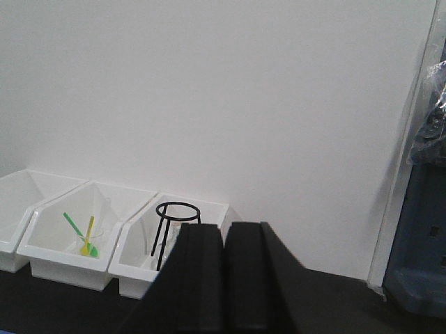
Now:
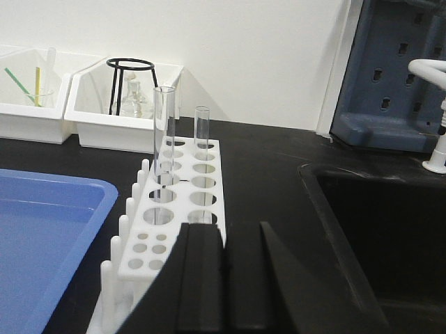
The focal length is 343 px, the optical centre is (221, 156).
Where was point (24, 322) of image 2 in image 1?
out of view
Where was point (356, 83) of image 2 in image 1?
[411, 238]
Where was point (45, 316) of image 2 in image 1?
out of view
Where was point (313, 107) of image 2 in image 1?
[364, 255]
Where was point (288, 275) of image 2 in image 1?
on the gripper
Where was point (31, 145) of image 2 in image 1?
[73, 292]
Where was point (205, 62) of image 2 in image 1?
[250, 203]
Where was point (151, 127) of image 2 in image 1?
hidden
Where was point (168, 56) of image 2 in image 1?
[215, 194]
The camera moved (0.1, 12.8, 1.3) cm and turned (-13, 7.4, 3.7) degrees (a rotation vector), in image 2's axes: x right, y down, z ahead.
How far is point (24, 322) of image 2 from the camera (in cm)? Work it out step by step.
Same point in image 1: out of view, so can't triangulate
Depth by eye ≈ 27.1 cm
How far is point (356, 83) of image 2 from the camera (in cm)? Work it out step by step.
Same point in image 1: (411, 238)
Lens distortion: small
With the camera's turn undone = (411, 238) rotated by (13, -7.4, -3.7) degrees = (355, 146)
Shift in y = 146 − 83 = 63 px
Pixels from centre = 146 − 156 = -10 px
Depth = (focal length × move down − pixels from centre × move ahead) / shift = (343 × 12.8 − (-10) × 1.3) / 63 = (4390.4 − (-13)) / 63 = 4403.4 / 63 = 69.9 cm
